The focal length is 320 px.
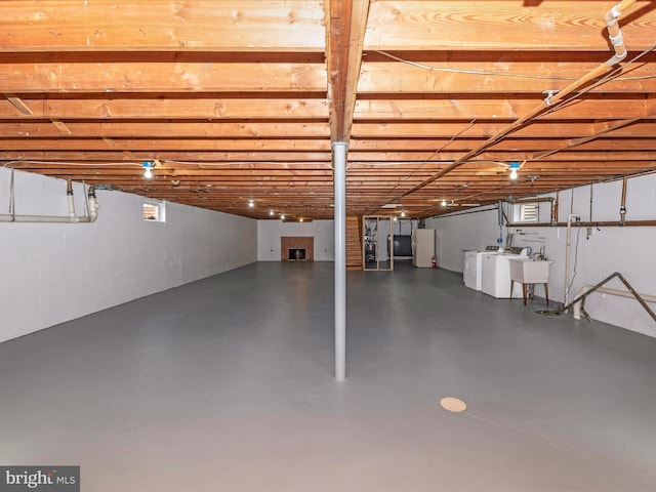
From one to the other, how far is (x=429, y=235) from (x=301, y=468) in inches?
431

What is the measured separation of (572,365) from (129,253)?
6.52 meters

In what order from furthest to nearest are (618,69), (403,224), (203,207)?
1. (403,224)
2. (203,207)
3. (618,69)

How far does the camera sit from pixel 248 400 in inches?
92.5

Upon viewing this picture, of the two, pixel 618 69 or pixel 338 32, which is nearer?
pixel 338 32

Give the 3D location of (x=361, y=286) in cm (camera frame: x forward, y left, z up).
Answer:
(754, -78, -95)

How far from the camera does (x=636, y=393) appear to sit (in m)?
2.44

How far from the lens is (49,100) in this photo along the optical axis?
215 cm

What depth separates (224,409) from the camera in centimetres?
222

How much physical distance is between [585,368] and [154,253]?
694cm

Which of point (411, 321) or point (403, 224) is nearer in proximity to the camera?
point (411, 321)

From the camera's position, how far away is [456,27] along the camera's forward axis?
139 cm

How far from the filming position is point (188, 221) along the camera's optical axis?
7992 mm

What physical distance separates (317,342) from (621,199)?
441 cm

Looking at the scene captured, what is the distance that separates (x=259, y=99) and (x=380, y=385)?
2309mm

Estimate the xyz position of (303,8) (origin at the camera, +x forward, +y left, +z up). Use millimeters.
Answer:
(1336, 100, 987)

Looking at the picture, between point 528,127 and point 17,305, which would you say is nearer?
point 528,127

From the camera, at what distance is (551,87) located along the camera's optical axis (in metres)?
1.79

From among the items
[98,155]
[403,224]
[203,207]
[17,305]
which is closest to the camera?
[98,155]

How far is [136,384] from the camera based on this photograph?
8.47 feet

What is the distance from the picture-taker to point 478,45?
1415 mm

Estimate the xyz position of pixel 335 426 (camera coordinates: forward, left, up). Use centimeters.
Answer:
(202, -5, -114)

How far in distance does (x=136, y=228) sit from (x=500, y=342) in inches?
244
